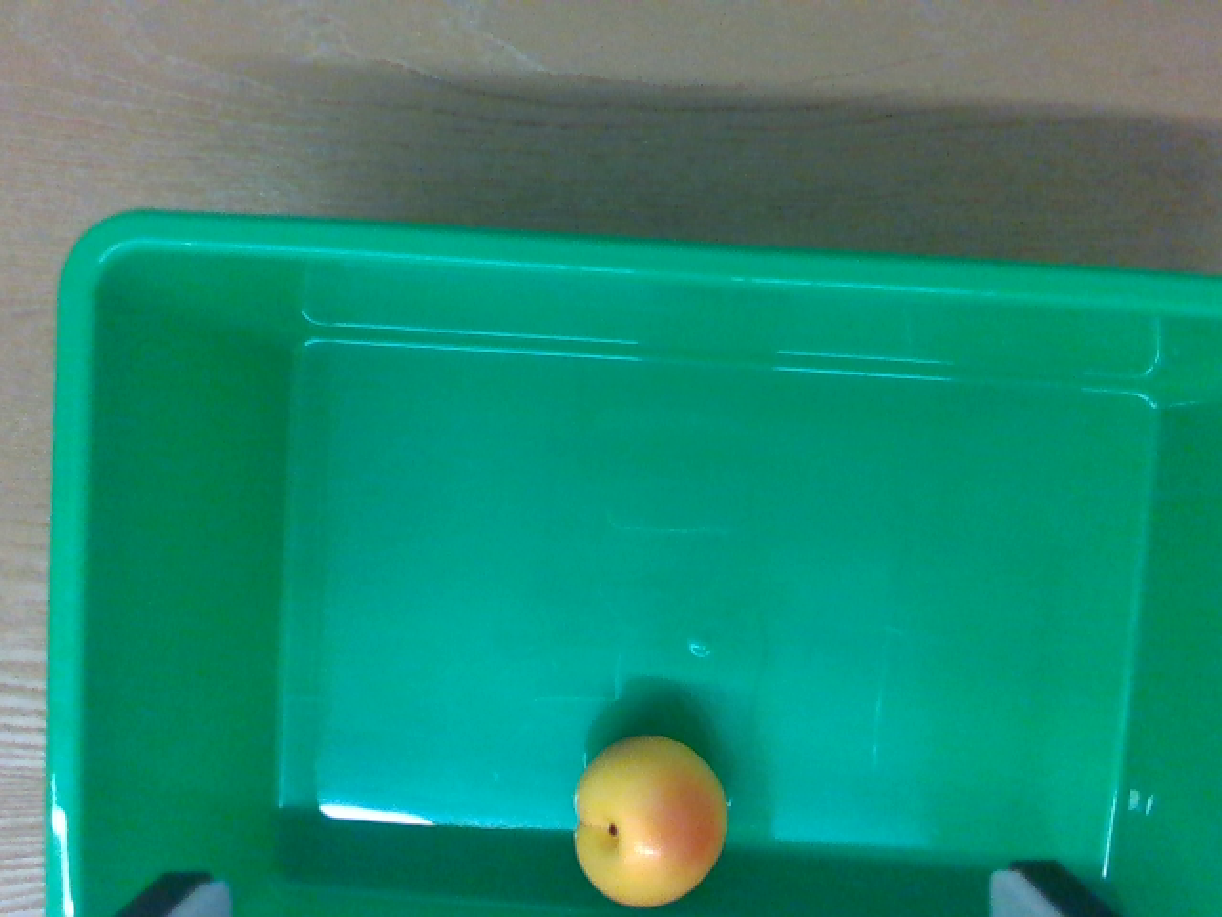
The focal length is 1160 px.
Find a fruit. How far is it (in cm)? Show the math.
Location: (652, 801)
Edges: (579, 821), (726, 821)
Size in pixels = 726 - 579 = 147 px
Real size ≈ 5.6 cm
Distance from the camera = focal length * real size / size in pixels = 1160 * 5.6 / 147 = 44.2 cm
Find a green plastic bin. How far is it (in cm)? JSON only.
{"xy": [434, 511], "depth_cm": 47.5}
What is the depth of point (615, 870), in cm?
43.6
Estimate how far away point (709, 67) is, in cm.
45.9
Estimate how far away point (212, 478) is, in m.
0.42
